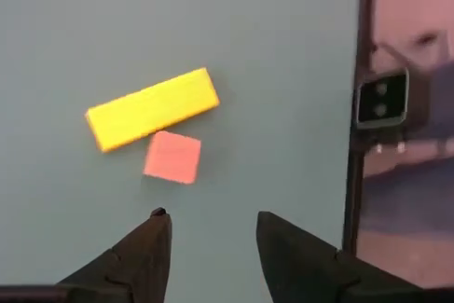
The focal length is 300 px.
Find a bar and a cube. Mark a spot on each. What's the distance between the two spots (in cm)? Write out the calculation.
Bar: at (153, 110), depth ~ 20.6 cm
Cube: at (172, 156), depth ~ 20.0 cm
Offset in the image plane ~ 3.4 cm
Depth offset = 20.6 - 20.0 = 0.6 cm
Straight-line distance = sqrt(offset in the image plane**2 + depth offset**2) = sqrt(3.4**2 + 0.6**2) = 3.5 cm
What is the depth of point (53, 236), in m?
0.202
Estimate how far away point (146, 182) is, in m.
0.221
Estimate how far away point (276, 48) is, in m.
0.254
